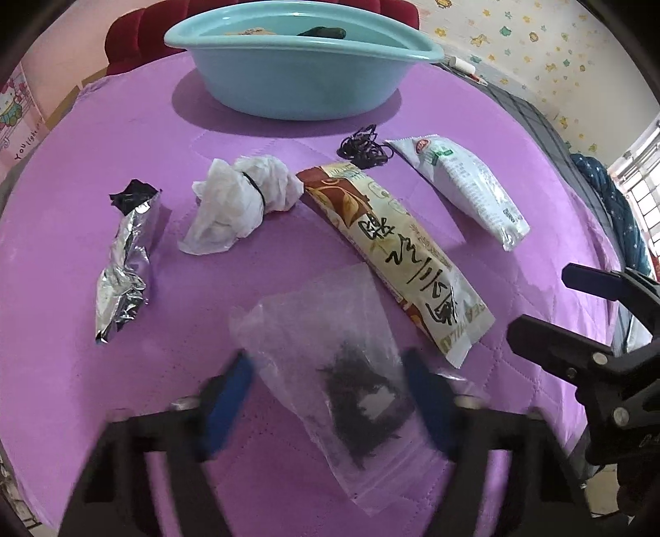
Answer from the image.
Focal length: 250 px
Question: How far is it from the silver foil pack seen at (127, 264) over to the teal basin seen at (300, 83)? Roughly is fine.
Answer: Just about 16 centimetres.

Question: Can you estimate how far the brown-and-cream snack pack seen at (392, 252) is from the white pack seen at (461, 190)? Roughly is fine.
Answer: About 9 centimetres.

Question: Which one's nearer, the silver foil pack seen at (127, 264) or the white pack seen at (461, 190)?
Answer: Looks like the silver foil pack.

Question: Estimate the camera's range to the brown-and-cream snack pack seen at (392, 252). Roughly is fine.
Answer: It's about 14 centimetres away.

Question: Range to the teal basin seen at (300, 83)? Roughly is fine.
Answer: Approximately 14 centimetres.

